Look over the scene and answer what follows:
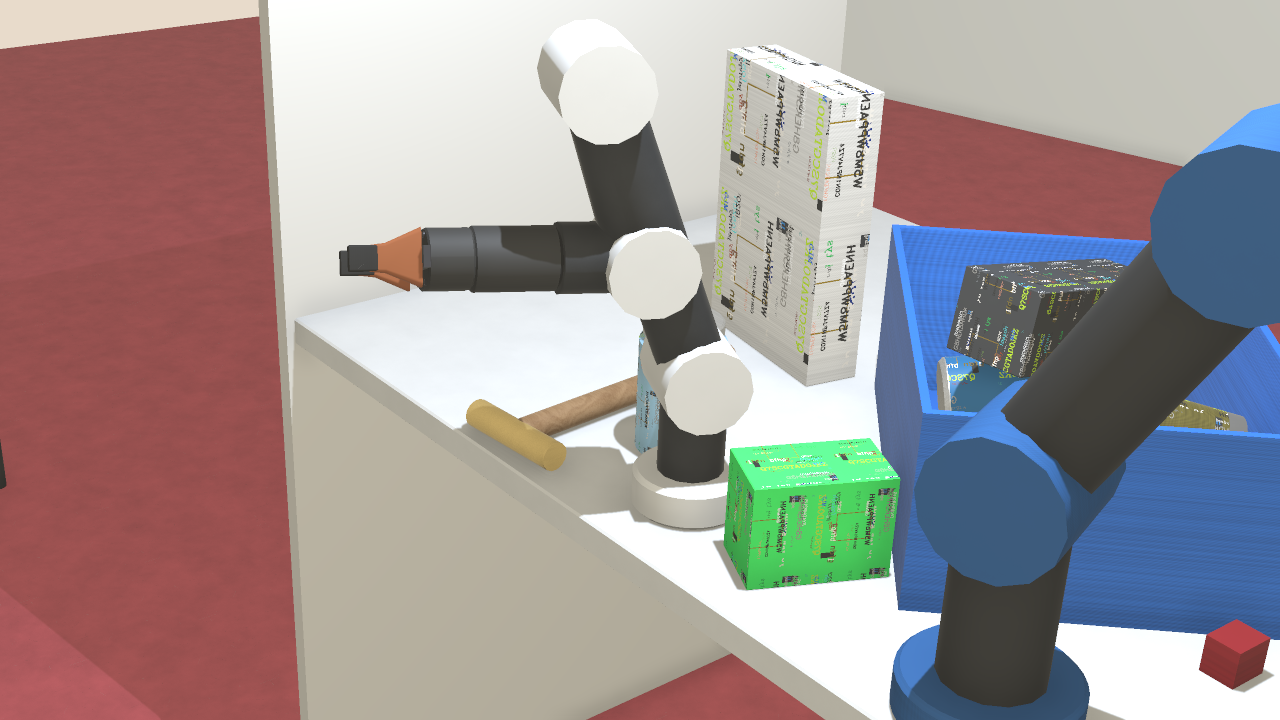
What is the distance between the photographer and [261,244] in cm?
381.1

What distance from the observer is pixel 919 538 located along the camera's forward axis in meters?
1.238

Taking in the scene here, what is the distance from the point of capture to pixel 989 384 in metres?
1.391

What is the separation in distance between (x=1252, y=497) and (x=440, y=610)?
107.8cm

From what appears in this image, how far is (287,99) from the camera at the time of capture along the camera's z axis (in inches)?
64.01

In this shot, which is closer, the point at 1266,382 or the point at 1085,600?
the point at 1085,600

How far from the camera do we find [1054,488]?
999 millimetres

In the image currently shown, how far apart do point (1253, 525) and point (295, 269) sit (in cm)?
96.9

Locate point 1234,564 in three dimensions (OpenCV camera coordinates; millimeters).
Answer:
(443, 152, 1226)

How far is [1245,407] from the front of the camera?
1389 mm

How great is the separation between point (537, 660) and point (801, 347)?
729mm

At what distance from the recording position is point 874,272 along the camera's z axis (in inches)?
75.01

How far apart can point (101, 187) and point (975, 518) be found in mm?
3497

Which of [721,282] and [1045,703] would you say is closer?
[1045,703]

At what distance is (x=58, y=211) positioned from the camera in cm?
395.5

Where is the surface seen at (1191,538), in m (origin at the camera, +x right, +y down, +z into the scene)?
(0.409, 0.132, 1.219)

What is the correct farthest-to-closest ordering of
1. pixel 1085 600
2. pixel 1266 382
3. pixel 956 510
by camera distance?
1. pixel 1266 382
2. pixel 1085 600
3. pixel 956 510
